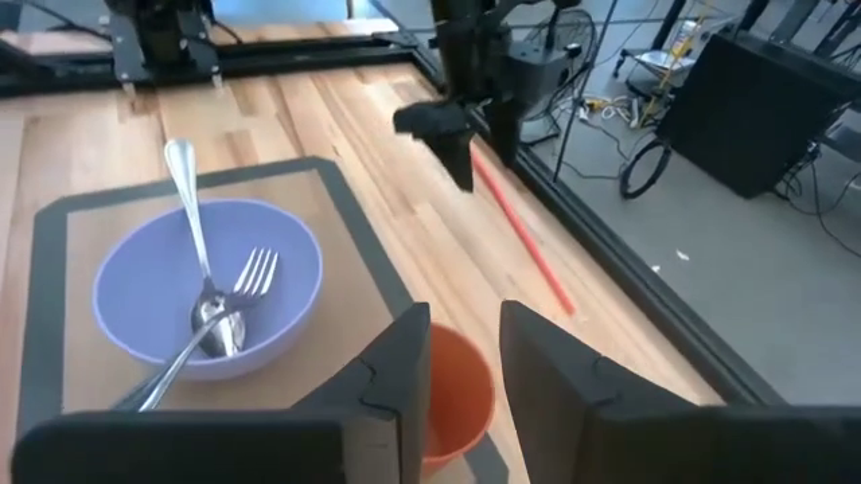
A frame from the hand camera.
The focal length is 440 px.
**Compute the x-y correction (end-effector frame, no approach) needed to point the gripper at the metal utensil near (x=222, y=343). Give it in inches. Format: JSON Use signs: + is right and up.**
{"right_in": -6.3, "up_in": -4.9}

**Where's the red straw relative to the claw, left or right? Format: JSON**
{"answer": "right"}

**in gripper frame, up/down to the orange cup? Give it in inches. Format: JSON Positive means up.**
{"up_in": -4.6}

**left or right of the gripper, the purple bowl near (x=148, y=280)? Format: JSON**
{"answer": "left"}

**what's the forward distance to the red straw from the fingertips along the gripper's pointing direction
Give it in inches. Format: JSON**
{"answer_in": 16.4}

